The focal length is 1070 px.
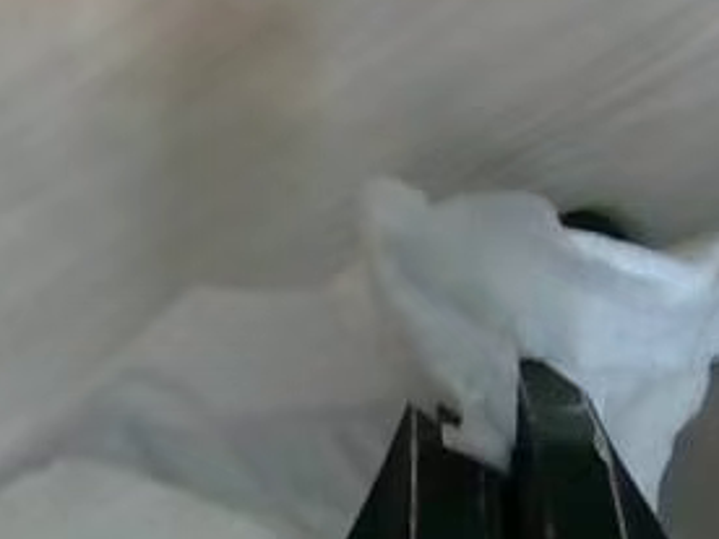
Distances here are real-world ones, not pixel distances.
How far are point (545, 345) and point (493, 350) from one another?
14 millimetres

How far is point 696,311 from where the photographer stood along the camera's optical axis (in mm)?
144

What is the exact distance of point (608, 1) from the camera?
1.945 feet

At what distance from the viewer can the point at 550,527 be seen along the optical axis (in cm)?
7.7

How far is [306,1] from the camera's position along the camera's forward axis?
24.20 inches

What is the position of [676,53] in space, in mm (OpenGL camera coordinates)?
(178, 122, -586)

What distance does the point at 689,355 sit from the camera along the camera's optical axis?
5.45 inches

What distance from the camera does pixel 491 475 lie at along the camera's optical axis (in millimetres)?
83

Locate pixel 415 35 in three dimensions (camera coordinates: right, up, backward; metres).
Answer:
(0.033, 0.135, -0.605)

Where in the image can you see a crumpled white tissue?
[569,305]

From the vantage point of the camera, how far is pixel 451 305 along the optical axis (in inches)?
3.77

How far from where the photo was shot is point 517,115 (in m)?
0.594
